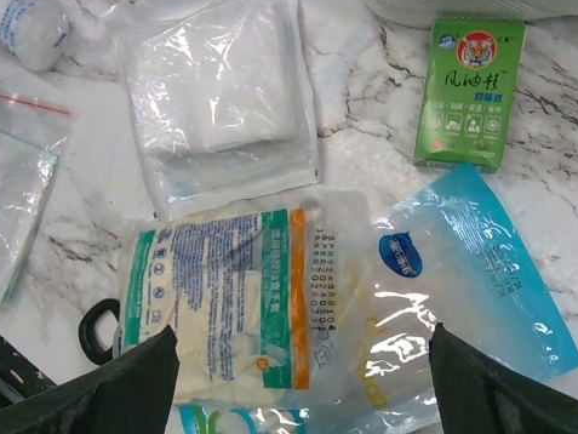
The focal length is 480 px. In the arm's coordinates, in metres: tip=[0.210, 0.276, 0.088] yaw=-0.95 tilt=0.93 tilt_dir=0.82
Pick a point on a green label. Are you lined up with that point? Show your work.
Green label: pixel (473, 53)
Where the gripper would land if lowered straight down: (341, 330)
Error right in the image: about 0.056 m
Error up in the image: about 0.111 m
Image right, in the arm's axes = (cos(yaw), sin(yaw)) = (cos(-0.95), sin(-0.95)) = (0.582, -0.813)
Image up, in the arm's axes = (-sin(yaw), cos(yaw)) = (0.813, 0.582)
Move = error right * image right + error up * image up = 0.056 * (0.582, -0.813) + 0.111 * (0.813, 0.582) = (0.123, 0.019) m
Target = tip + move = (0.210, 0.276) + (0.123, 0.019) = (0.333, 0.295) m
Length of the move = sqrt(0.123^2 + 0.019^2) = 0.124 m
Lined up (within 0.02 m)? 0.124 >= 0.02, so no
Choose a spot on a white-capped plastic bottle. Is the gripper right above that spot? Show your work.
White-capped plastic bottle: pixel (10, 18)
Where the gripper would land if lowered straight down: (341, 330)
Error right in the image: about -0.160 m
Error up in the image: about 0.153 m
Image right, in the arm's axes = (cos(yaw), sin(yaw)) = (cos(-0.95), sin(-0.95)) = (0.582, -0.813)
Image up, in the arm's axes = (-sin(yaw), cos(yaw)) = (0.813, 0.582)
Move = error right * image right + error up * image up = -0.160 * (0.582, -0.813) + 0.153 * (0.813, 0.582) = (0.031, 0.219) m
Target = tip + move = (0.210, 0.276) + (0.031, 0.219) = (0.241, 0.495) m
Length of the move = sqrt(0.031^2 + 0.219^2) = 0.221 m
Lined up (within 0.02 m)? 0.221 >= 0.02, so no
